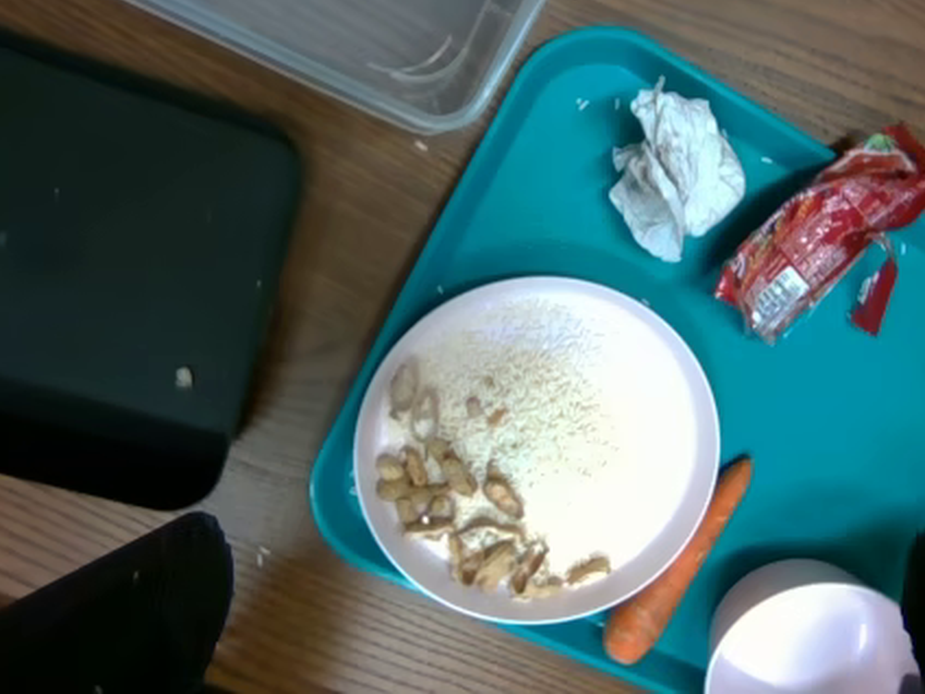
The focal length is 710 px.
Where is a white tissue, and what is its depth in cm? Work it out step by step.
Location: (677, 193)
Edge pixels: (620, 213), (715, 123)
Size in pixels = √((715 − 620)² + (213 − 123)²) = 131 px
Actual size ≈ 6.1 cm
Depth = focal length × actual size ÷ size in pixels = 710 × 6.1 ÷ 131 = 33.1 cm
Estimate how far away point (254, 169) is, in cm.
33.6
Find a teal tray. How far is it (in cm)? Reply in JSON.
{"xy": [869, 420], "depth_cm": 40.1}
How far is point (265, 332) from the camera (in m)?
0.351
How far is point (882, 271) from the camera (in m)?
0.371
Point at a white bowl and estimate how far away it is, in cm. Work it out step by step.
Location: (651, 356)
Edge pixels: (354, 450), (718, 450)
Size in pixels = 718 − 354 = 364 px
Actual size ≈ 18.6 cm
Depth = focal length × actual size ÷ size in pixels = 710 × 18.6 ÷ 364 = 36.3 cm
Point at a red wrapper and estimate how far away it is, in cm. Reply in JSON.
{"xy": [869, 193], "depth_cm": 35.3}
